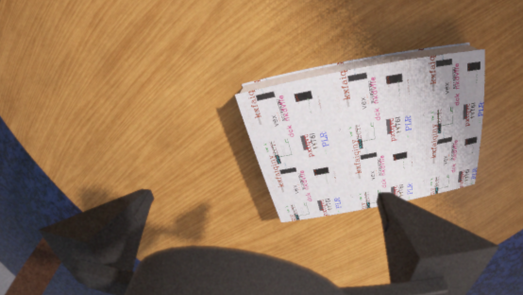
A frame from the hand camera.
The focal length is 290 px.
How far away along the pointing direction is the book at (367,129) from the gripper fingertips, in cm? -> The book at (367,129): 11 cm.
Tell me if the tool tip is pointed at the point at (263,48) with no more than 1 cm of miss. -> No.
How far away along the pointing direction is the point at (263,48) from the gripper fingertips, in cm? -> 14 cm in the pointing direction.
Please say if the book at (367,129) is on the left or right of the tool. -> It's right for the book at (367,129).
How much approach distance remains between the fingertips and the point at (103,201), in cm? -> About 14 cm along the axis.
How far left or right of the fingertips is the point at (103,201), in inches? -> Roughly 10 in left for the point at (103,201).
